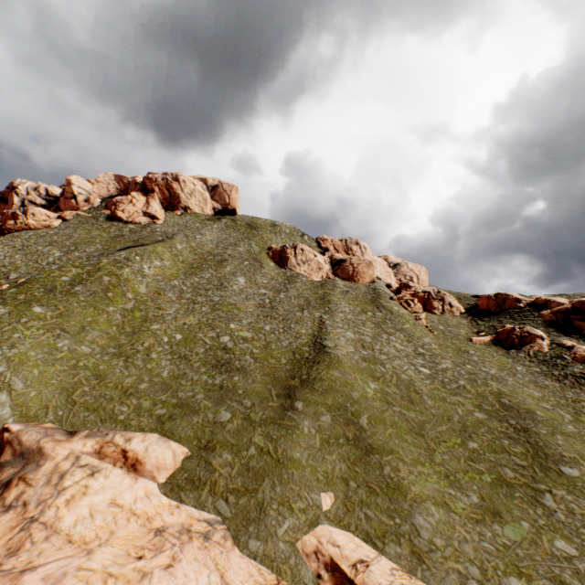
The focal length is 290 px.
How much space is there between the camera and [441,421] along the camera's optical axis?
27.1 metres

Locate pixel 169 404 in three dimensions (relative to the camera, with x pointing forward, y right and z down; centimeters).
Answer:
(2623, -1103, 1004)

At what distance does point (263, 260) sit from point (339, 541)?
174 ft

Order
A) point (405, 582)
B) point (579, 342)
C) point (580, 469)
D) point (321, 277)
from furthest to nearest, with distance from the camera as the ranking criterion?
point (321, 277)
point (579, 342)
point (580, 469)
point (405, 582)

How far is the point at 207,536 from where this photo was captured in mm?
15672

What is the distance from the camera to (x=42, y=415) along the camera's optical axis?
22500 mm

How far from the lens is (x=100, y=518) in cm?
1465

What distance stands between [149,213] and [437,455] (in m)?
75.0

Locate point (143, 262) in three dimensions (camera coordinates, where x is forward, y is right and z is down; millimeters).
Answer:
(47438, -24089, -4818)

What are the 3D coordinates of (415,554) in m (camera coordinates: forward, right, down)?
(16.08, 6.76, 14.39)

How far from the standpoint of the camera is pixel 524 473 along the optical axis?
21.7 m

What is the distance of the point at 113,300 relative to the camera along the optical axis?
1491 inches

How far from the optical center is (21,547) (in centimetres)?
1248

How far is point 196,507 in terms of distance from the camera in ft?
57.8

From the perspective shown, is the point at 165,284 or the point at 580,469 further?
the point at 165,284

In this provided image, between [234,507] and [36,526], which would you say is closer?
[36,526]

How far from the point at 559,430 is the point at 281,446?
82.4ft

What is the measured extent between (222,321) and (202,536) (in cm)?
2707

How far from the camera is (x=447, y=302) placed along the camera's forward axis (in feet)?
186

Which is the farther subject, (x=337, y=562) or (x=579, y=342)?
(x=579, y=342)

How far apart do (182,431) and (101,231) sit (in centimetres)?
5867

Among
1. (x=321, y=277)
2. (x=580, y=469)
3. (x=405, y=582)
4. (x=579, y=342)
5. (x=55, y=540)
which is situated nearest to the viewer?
(x=55, y=540)

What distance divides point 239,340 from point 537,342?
136 feet
